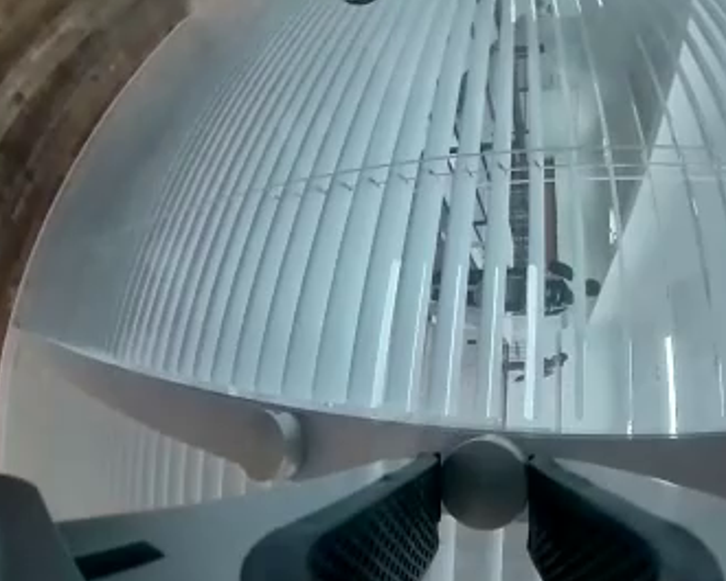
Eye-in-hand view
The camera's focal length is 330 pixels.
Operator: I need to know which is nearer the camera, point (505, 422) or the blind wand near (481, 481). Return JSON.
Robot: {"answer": "blind wand near (481, 481)"}
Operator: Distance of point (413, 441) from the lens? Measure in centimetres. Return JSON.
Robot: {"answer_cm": 13.8}
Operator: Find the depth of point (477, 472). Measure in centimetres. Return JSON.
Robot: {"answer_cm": 10.3}
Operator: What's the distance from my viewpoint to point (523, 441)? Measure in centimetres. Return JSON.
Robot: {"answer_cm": 11.4}
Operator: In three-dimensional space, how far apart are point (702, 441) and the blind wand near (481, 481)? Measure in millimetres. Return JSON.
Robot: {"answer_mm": 92}
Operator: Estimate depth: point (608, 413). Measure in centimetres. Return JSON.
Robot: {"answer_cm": 11.1}
